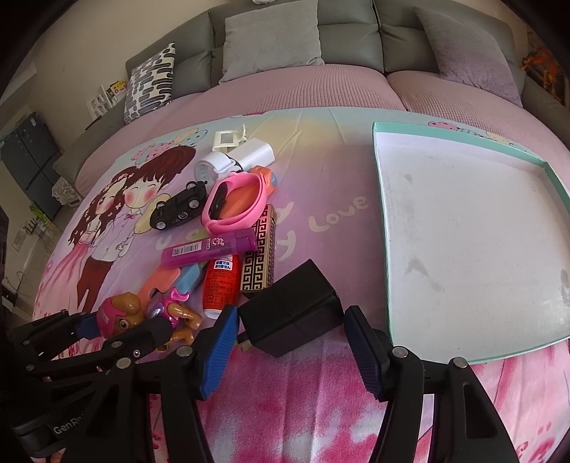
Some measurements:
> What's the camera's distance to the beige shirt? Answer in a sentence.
I can't tell, because I don't see any beige shirt.
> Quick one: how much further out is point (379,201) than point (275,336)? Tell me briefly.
Close to 7.5 cm.
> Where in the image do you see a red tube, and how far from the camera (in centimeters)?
(221,281), 15.2 cm
